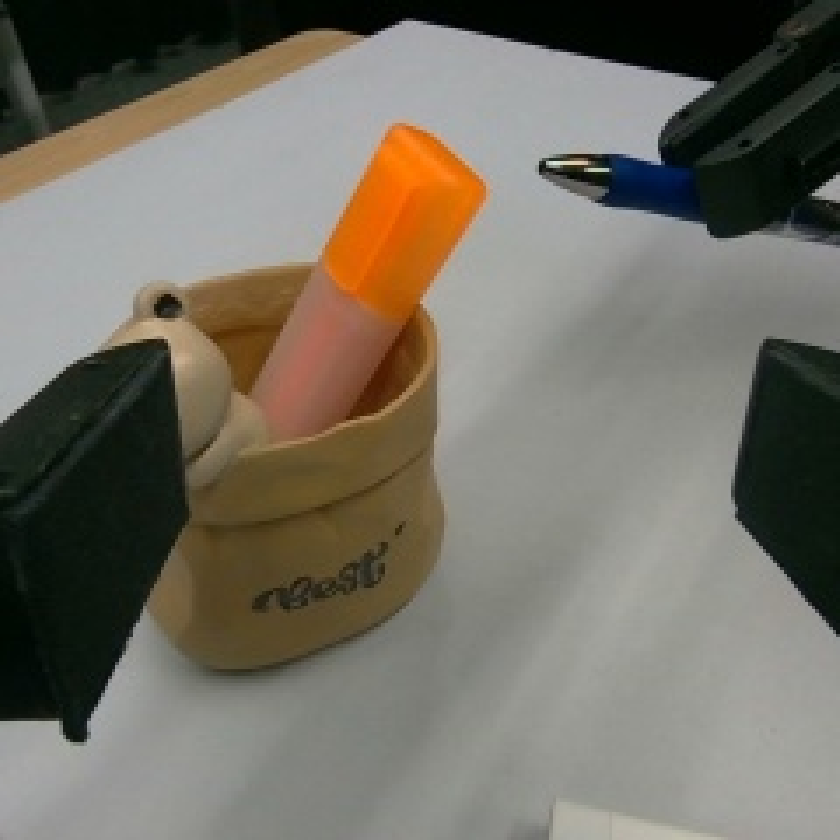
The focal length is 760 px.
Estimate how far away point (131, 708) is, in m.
0.194
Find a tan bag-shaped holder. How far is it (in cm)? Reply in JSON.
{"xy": [309, 540], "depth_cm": 16.8}
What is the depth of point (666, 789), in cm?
17.6
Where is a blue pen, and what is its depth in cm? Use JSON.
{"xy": [624, 183], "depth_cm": 17.0}
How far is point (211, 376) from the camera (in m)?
0.137
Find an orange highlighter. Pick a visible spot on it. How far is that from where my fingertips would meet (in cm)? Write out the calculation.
Where the fingertips would meet: at (473, 433), depth ≈ 11.2 cm
Orange highlighter: at (414, 204), depth ≈ 15.8 cm
Forward = object depth − fingertip depth = 15.8 − 11.2 = 4.6 cm
Right of the fingertips ≈ -0.8 cm
Down from the fingertips ≈ -4.7 cm
Straight-line distance = √(forward² + right² + down²) = √(4.6² + (-0.8)² + (-4.7)²) = 6.6 cm
